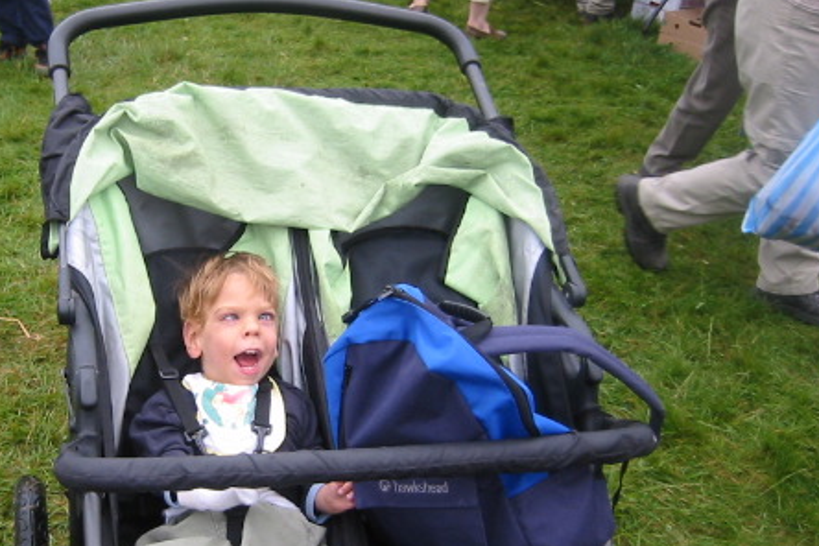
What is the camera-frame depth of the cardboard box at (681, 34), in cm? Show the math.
Opposite edges: (657, 36), (707, 36)
Real size across the view ≈ 27.6 cm
Size in pixels = 707 - 657 = 50 px
Focal length ≈ 1070 px
Depth = focal length × real size / size in pixels = 1070 × 27.6 / 50 = 590.6 cm
